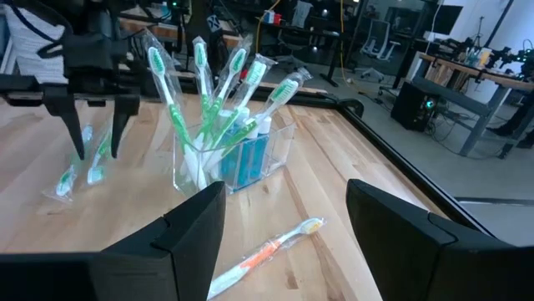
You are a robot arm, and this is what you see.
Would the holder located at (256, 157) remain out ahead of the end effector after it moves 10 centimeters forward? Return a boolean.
True
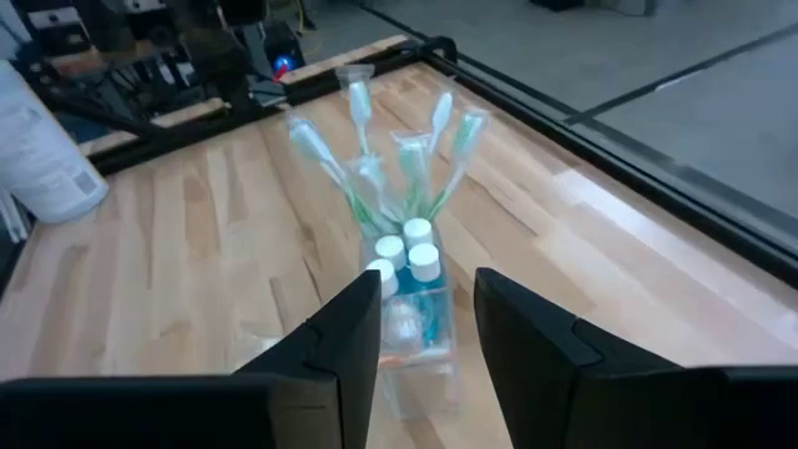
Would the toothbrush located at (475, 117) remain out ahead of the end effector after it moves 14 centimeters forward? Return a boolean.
True
